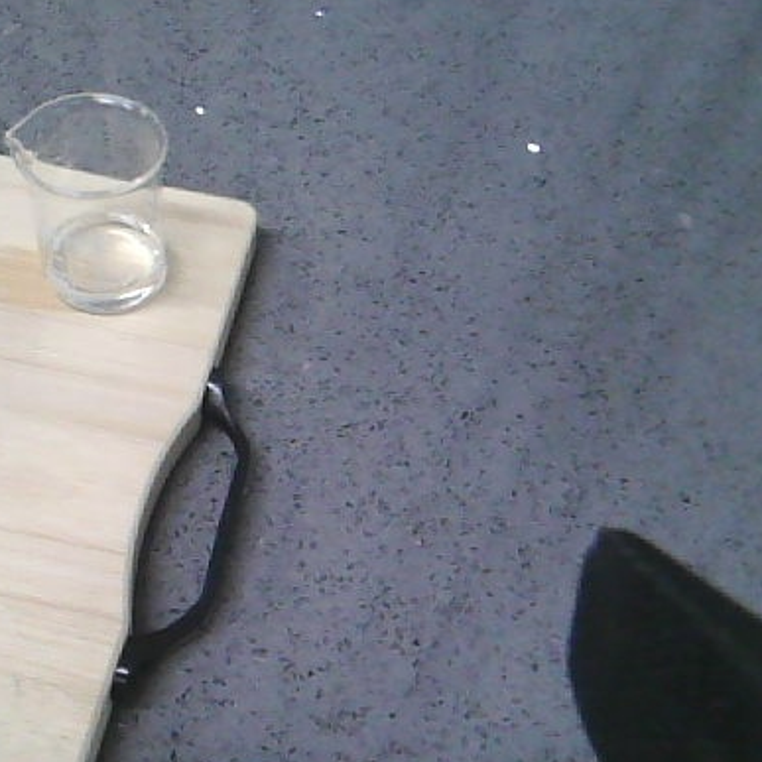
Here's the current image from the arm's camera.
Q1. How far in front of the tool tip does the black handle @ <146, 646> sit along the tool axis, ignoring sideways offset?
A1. The along-axis distance from the fingertips to the black handle @ <146, 646> works out to 12.3 cm.

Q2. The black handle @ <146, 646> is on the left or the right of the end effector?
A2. From the hand's current position, the black handle @ <146, 646> is to the left.

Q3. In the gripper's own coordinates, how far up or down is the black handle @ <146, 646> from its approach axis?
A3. The vertical component of the black handle @ <146, 646>'s offset from the gripper axis, in the wrist image, is 10.3 cm down.

